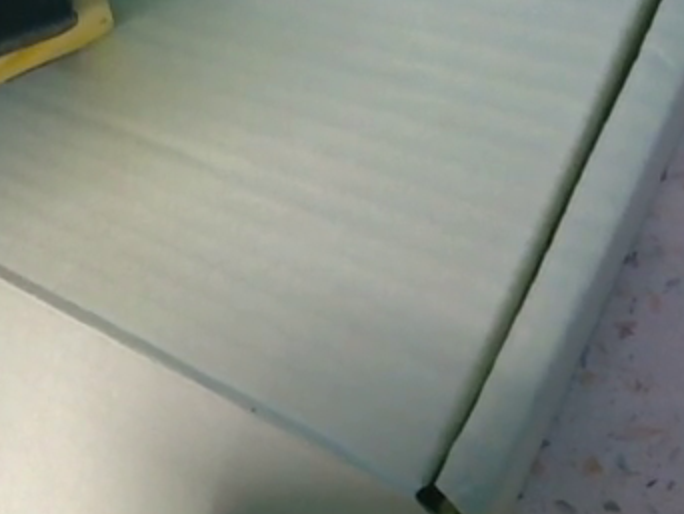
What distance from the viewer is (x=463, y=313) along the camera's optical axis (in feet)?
0.275

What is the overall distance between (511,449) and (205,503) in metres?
0.036

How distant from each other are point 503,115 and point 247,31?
36mm

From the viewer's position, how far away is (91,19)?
3.60 inches

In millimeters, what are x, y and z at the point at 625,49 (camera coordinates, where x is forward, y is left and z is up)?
(86, -30, 22)

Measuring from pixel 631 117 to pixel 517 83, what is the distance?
0.042ft

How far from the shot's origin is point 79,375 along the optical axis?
9.8cm

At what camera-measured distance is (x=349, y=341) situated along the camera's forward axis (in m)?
0.087

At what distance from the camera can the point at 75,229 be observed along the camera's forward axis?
0.103 m

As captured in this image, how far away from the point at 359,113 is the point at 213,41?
0.079ft

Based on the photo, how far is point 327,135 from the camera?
0.095 m

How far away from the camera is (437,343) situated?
0.275 feet

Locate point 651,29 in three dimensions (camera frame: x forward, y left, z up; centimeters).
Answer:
(8.6, -3.3, 2.4)

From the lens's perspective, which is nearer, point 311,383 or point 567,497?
point 311,383

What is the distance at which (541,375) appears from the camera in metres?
0.080

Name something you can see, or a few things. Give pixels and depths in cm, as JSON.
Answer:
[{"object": "box", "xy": [331, 213], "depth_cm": 9.2}]

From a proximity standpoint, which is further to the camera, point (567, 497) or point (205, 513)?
point (567, 497)
